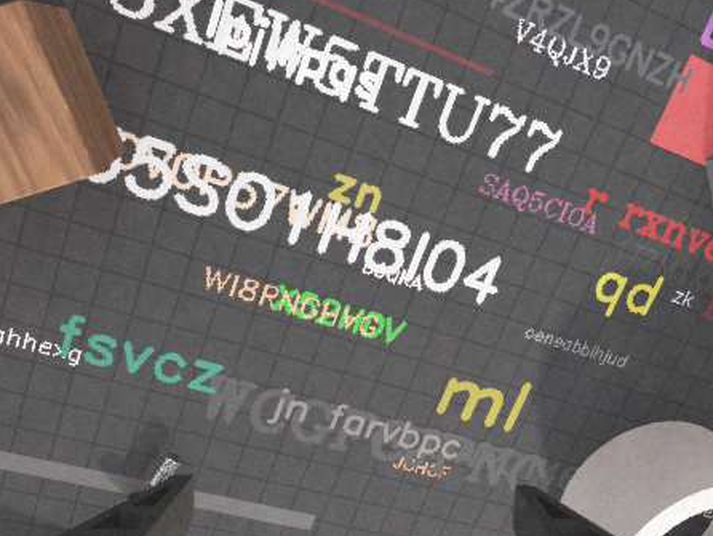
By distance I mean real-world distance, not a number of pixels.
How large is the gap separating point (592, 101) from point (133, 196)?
0.564 ft

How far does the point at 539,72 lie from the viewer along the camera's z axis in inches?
9.73

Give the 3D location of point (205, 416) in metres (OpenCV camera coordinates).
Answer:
(-0.060, 0.060, 0.270)

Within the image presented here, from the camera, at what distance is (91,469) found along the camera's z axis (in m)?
0.270

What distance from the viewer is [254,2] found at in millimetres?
227

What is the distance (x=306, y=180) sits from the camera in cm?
24.7

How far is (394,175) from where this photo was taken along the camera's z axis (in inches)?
9.89

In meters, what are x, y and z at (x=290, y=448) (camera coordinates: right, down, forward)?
(-0.028, 0.075, 0.280)

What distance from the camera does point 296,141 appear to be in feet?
0.796

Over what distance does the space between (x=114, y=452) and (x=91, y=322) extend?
5.6cm

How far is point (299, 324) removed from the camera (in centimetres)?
26.4

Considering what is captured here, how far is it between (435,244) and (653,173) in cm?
9.2

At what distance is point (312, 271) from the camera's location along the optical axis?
258 millimetres

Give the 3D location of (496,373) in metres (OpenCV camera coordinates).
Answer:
(0.060, 0.045, 0.283)

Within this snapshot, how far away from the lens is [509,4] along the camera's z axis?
0.782 ft
